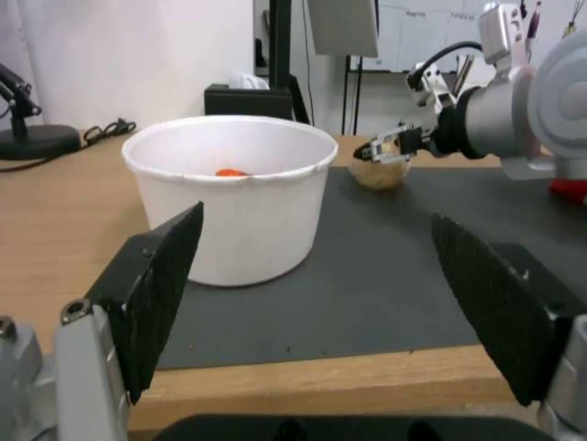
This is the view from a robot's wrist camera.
- depth to point (535,24): 285 centimeters.
- depth to the bowl near (232,190): 24 centimeters.
- point (219,361) camera depth: 23 centimeters.
